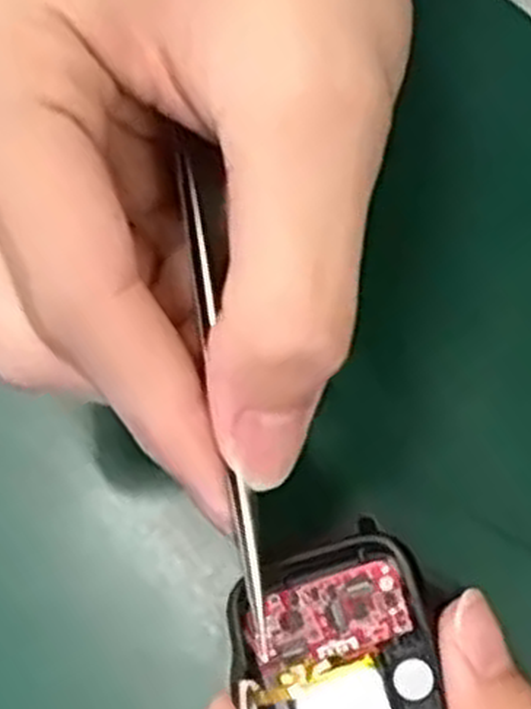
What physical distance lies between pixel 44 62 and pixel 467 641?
0.381ft

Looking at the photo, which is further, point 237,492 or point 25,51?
point 237,492

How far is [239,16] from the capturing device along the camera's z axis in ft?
0.547

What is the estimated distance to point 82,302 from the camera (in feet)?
0.535

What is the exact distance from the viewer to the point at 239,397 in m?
0.168

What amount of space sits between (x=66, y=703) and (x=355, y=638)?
0.389 feet

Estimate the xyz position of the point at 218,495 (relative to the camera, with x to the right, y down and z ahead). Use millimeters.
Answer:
(-8, 25, 178)

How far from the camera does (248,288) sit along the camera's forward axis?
161mm

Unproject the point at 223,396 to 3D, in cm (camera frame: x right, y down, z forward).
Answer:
(-0.7, 0.7, 16.9)

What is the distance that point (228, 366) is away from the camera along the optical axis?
0.542 ft

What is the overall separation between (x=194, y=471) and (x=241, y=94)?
0.209 feet

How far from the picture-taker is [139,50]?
0.167 meters

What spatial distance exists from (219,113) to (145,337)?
0.038 m

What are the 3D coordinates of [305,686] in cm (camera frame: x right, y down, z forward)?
(0.7, 6.1, 17.7)

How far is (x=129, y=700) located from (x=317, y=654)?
10.8 centimetres

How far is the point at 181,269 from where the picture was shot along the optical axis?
204 millimetres

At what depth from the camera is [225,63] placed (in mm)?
166

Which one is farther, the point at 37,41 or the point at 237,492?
the point at 237,492

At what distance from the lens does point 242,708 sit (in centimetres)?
17.4
